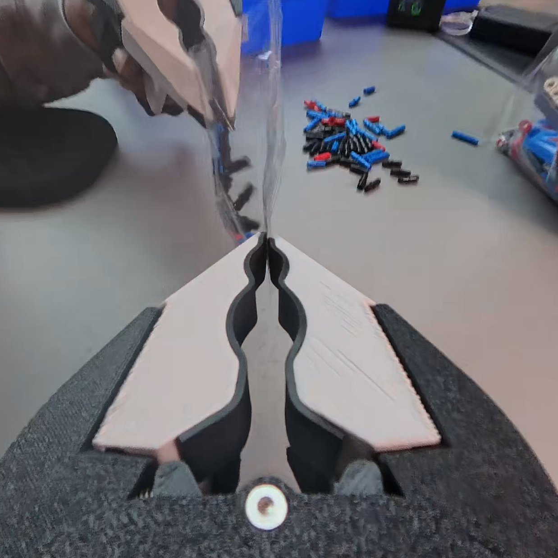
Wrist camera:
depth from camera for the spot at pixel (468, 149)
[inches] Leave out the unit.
12.9
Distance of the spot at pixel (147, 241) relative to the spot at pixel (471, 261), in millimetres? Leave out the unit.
220
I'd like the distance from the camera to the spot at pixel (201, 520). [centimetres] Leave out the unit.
5.1
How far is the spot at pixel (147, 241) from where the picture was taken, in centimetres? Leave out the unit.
25.1
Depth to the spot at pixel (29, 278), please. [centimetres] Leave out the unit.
22.8
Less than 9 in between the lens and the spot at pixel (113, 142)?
no
